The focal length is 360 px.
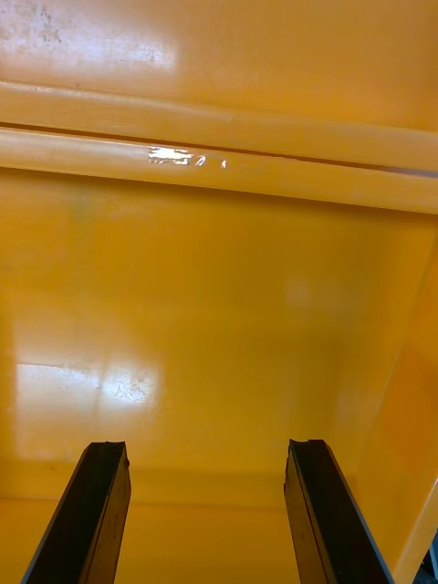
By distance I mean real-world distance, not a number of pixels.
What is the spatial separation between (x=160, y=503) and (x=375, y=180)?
0.972 feet

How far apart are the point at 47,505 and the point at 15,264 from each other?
20.7 cm

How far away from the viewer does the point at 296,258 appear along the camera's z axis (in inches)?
8.94

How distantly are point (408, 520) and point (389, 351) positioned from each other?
0.11m

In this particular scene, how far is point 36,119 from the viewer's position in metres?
0.14

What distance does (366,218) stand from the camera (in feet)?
0.72

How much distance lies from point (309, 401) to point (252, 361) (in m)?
0.06

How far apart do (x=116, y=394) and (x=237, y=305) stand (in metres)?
0.11

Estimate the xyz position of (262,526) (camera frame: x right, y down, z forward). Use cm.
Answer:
(4.4, 20.6, 30.0)

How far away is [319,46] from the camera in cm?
18.7

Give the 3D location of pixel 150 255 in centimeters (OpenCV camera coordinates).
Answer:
(-3.7, -1.7, 22.2)

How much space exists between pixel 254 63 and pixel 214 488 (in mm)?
307

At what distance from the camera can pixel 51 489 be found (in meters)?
0.29

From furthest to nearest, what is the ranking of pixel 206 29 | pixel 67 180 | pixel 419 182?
pixel 67 180
pixel 206 29
pixel 419 182

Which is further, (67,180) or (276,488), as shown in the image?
(276,488)

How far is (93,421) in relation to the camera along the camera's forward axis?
26.6 centimetres

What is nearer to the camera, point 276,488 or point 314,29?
point 314,29

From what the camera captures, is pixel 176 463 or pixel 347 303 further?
pixel 176 463

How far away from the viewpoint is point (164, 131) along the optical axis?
14.0 centimetres

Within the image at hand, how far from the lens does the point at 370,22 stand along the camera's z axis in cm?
18.3

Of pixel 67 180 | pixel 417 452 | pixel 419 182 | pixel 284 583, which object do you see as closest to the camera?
pixel 419 182

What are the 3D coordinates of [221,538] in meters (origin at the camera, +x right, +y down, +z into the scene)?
(0.009, 0.210, 0.291)

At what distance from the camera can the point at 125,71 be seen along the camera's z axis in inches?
7.38
